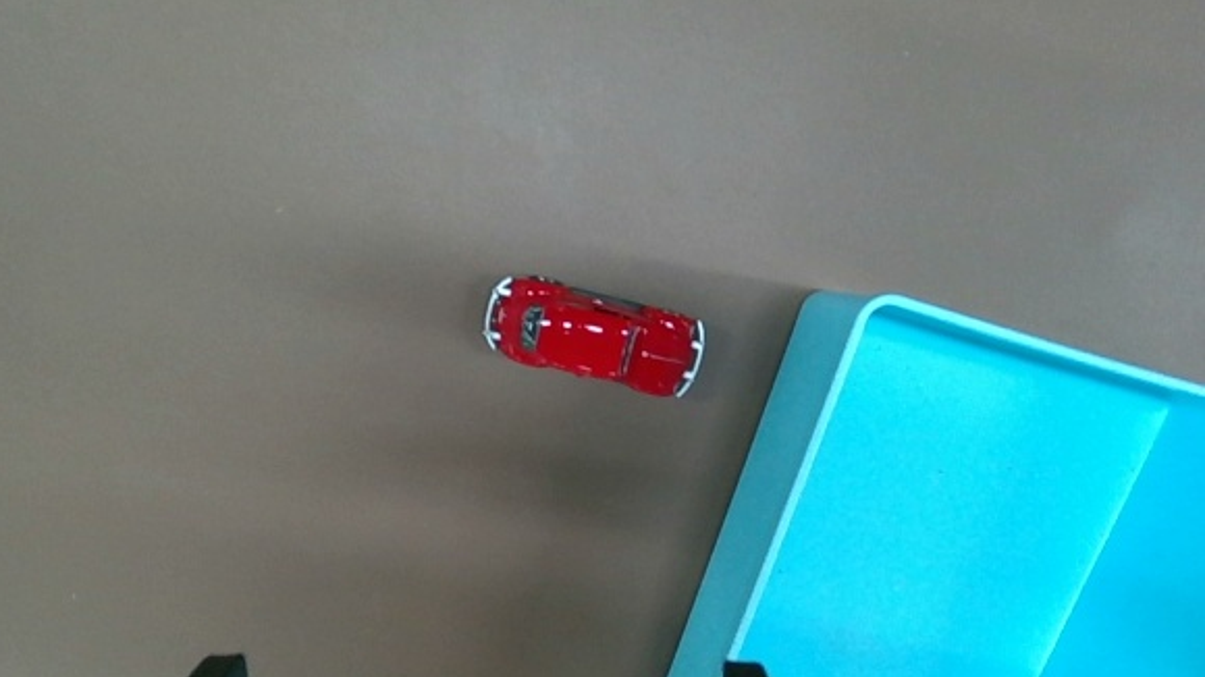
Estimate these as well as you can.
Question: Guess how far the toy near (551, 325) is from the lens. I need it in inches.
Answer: Maybe 15.9in.

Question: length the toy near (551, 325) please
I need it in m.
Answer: About 0.115m, I think.

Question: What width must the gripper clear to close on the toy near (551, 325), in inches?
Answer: Looks like 1.7in.

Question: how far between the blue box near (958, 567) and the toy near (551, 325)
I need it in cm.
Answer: Roughly 28.3cm.

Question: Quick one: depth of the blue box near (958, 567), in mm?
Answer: Approximately 468mm.

